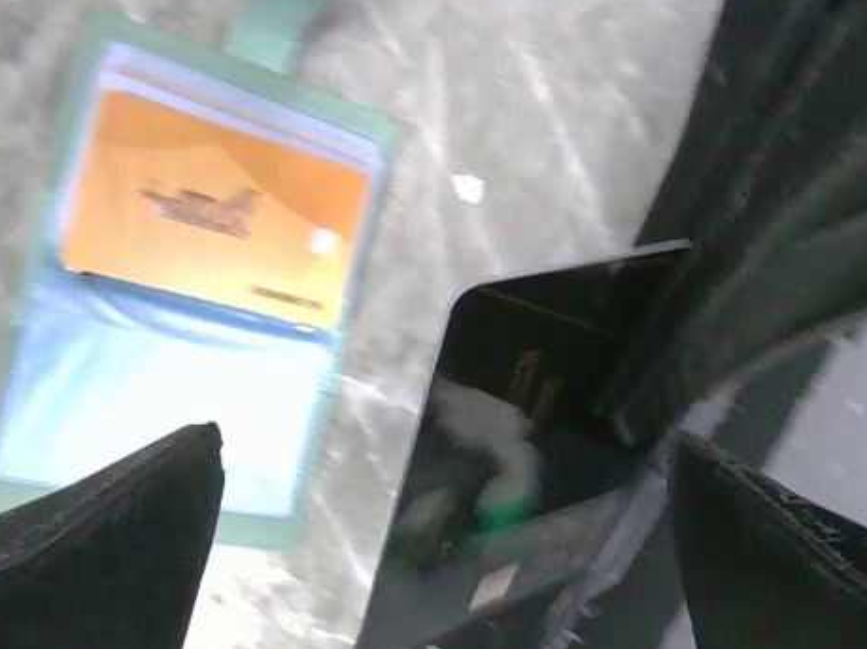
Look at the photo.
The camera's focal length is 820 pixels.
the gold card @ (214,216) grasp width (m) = 0.054
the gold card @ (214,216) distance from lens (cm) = 25.6
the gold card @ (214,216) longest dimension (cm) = 8.6
